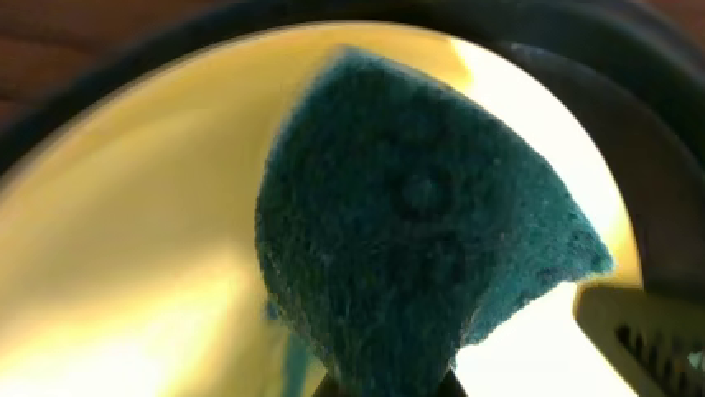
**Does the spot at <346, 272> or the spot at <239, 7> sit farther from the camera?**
the spot at <239, 7>

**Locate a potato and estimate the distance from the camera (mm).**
I don't see a potato.

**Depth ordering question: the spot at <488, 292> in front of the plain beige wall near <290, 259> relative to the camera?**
No plain beige wall in view, so I can't say.

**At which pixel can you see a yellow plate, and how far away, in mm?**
<74, 277>, 105 mm

